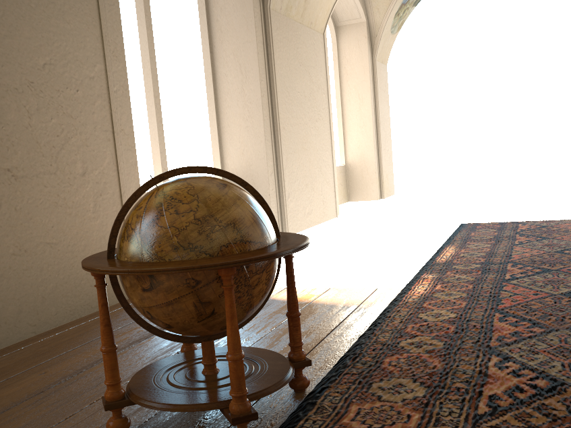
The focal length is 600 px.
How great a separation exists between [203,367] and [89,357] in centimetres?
170

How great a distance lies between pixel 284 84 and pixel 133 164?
5023mm

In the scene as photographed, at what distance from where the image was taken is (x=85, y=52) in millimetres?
6399

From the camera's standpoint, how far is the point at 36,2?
5.80m

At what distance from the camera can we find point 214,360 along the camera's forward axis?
343 centimetres

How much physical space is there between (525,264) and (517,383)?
367cm

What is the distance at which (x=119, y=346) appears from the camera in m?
4.97

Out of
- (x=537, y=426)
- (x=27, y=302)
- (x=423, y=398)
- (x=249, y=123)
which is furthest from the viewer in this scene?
(x=249, y=123)

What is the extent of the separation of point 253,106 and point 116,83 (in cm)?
407

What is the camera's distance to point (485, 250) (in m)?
7.94

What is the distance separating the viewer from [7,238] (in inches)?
209

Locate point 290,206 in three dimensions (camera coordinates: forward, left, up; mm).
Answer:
(11507, -89, 140)

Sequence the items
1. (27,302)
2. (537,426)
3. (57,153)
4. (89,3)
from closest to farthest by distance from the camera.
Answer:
(537,426)
(27,302)
(57,153)
(89,3)

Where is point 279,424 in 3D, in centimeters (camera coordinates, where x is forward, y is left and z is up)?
(322, 3, -115)

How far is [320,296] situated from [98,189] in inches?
105

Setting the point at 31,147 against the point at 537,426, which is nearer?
the point at 537,426

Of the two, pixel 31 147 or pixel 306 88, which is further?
pixel 306 88

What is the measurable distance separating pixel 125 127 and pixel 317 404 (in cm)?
475

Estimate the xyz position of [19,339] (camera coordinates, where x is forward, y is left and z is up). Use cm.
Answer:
(537, 243, -115)

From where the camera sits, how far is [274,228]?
3562 millimetres

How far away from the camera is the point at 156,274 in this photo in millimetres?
2981

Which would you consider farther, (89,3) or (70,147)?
(89,3)

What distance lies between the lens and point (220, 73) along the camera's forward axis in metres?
11.0
